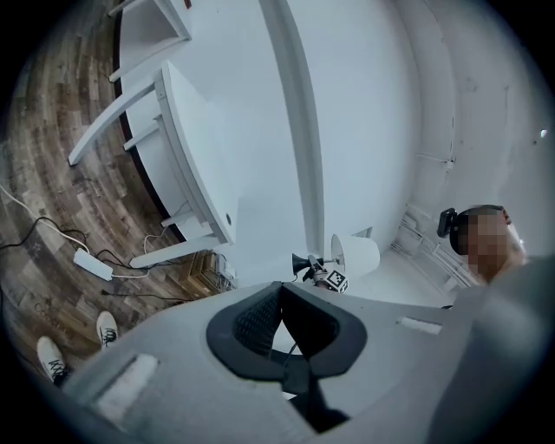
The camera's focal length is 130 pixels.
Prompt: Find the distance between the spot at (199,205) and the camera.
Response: Approximately 470 mm.

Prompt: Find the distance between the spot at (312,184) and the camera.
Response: Approximately 1145 mm.

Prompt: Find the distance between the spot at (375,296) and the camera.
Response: Approximately 1534 mm.

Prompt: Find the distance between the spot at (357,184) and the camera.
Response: Approximately 1111 mm.

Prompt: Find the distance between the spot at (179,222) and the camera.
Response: Approximately 1013 mm.

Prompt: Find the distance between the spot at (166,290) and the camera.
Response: Approximately 760 mm.

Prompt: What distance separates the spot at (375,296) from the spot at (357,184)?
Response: About 1709 mm apart.

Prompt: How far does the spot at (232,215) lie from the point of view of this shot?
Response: It's roughly 719 mm from the lens.

